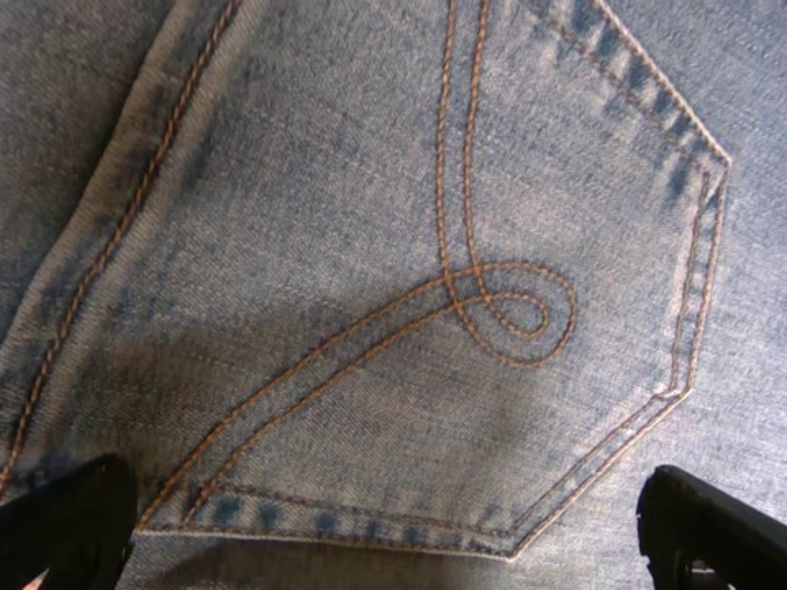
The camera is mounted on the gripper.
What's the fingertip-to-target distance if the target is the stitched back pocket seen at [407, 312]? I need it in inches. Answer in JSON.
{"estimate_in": 1.4}

